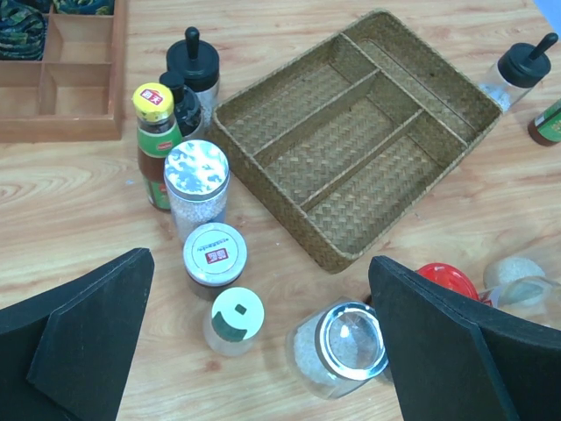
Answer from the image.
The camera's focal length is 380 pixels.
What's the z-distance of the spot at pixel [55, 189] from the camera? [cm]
45.2
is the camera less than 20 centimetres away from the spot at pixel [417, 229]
no
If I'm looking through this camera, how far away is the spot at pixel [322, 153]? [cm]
54.2
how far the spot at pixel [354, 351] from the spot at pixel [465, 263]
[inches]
10.1
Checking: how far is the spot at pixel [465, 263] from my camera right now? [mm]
515
